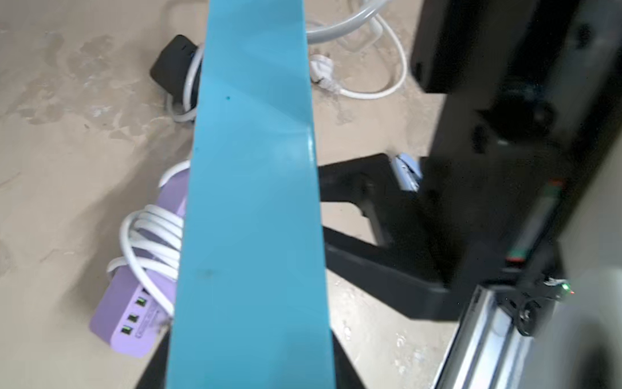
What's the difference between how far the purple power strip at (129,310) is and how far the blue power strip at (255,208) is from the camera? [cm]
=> about 21.5 centimetres
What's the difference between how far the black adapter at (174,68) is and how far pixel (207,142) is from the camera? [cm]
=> about 26.1 centimetres
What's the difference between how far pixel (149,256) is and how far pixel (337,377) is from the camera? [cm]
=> about 23.0 centimetres
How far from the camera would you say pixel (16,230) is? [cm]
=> about 32.6 centimetres
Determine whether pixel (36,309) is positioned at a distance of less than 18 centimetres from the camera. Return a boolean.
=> false
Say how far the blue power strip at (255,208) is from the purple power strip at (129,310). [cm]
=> about 26.6 centimetres
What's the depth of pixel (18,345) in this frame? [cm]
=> about 31.8 centimetres
